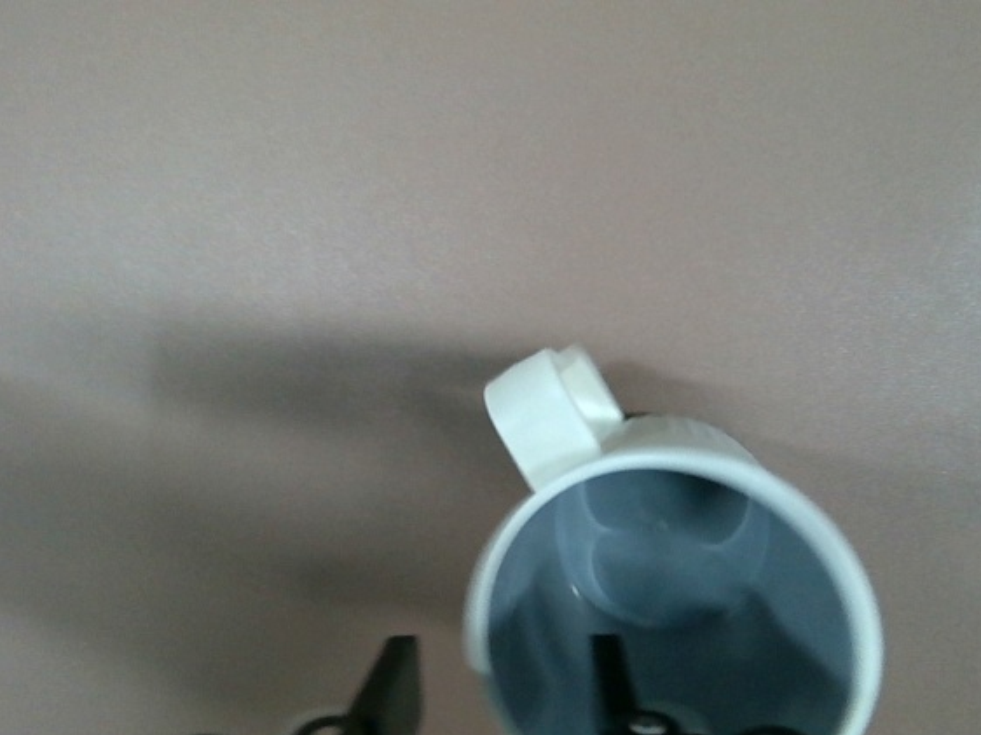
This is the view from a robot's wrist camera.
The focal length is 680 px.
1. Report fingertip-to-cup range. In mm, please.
66 millimeters
